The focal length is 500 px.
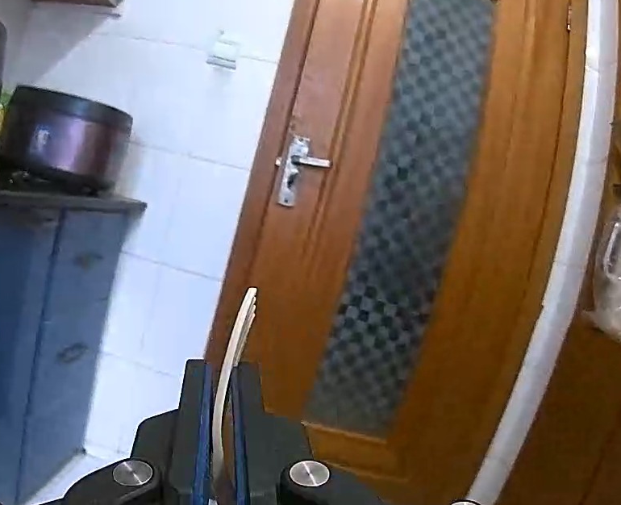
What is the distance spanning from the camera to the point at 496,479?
1268 mm

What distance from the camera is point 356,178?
49.37 inches

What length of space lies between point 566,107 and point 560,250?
0.402 meters

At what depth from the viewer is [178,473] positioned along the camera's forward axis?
7.7cm

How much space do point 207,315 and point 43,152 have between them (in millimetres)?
598

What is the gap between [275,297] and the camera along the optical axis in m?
1.260

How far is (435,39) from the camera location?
1.244 metres

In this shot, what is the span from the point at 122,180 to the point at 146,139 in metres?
0.126

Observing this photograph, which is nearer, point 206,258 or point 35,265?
point 35,265

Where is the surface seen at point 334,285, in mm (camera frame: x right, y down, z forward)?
(61, 83, 1267)

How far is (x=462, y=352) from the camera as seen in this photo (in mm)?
1273

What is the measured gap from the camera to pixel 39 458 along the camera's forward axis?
972 mm

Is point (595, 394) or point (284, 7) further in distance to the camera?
point (284, 7)

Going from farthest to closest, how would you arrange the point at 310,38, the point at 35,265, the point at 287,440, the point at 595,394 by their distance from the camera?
the point at 310,38 > the point at 595,394 > the point at 35,265 > the point at 287,440

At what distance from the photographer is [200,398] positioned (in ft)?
0.328

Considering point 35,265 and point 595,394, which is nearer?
point 35,265

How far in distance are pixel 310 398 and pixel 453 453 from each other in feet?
1.441

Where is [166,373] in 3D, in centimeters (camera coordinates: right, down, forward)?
(-38.3, 32.9, 128.2)

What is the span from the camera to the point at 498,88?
1.255 meters

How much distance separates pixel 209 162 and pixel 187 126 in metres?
0.113

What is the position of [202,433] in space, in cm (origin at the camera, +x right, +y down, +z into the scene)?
(-2.0, 3.5, 9.1)

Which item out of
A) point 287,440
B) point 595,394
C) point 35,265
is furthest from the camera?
point 595,394

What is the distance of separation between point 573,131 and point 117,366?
4.724ft
